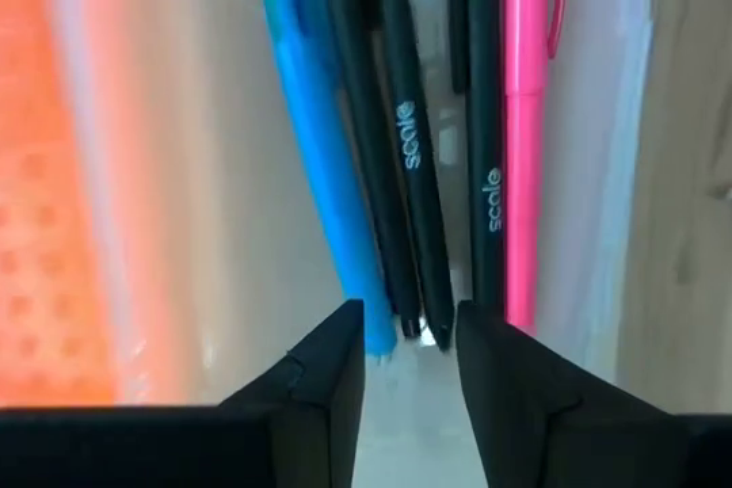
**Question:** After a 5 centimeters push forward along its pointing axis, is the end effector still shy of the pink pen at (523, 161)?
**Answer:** No.

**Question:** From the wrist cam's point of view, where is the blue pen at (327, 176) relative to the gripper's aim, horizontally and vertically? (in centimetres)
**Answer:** 2.4 centimeters left, 3.1 centimeters up.

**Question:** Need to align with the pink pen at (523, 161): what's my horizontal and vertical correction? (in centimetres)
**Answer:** 3.2 centimeters right, 3.6 centimeters up.

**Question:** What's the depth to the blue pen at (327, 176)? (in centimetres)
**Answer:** Roughly 12.6 centimeters.

